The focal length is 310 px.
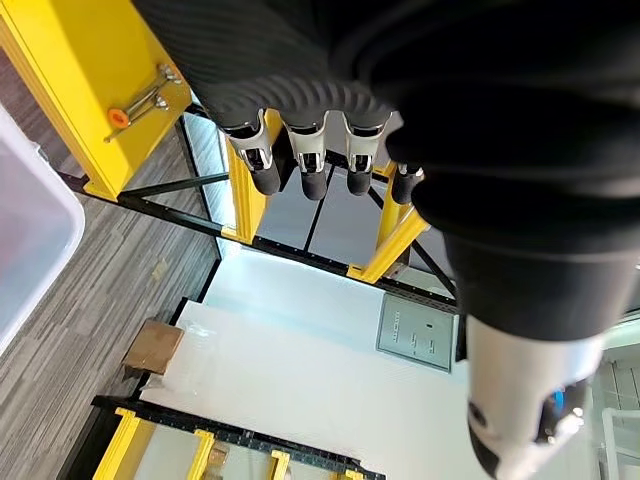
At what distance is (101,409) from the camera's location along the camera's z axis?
1.46 meters

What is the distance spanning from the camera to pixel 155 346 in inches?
64.91

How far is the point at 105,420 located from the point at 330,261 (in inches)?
54.81

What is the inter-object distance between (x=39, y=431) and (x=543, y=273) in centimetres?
158.9

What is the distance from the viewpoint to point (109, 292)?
1308 millimetres

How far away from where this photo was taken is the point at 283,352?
2.04 meters

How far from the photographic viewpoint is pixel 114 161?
0.77 m

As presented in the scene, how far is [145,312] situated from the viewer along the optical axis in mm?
1652

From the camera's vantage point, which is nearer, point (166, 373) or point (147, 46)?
point (147, 46)

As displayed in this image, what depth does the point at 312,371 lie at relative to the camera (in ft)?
6.63

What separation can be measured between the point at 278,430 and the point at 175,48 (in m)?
2.02

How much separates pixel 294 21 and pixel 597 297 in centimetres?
7.4

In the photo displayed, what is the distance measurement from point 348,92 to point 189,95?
1184 millimetres

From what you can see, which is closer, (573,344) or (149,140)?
(573,344)

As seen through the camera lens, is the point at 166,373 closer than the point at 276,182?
No

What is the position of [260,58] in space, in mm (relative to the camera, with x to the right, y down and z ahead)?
(-15, -46, 73)

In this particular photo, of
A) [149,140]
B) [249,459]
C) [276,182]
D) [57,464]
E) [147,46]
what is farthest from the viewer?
[249,459]

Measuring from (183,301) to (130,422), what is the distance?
2.740 ft

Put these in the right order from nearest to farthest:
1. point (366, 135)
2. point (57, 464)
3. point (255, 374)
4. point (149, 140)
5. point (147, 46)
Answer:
point (366, 135)
point (147, 46)
point (149, 140)
point (57, 464)
point (255, 374)

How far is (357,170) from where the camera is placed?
175 millimetres

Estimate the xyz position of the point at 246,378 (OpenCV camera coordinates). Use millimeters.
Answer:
(-488, 728, 1905)

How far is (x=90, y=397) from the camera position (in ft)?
4.45

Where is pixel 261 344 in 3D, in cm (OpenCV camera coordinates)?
(-42.7, 56.1, 204.1)
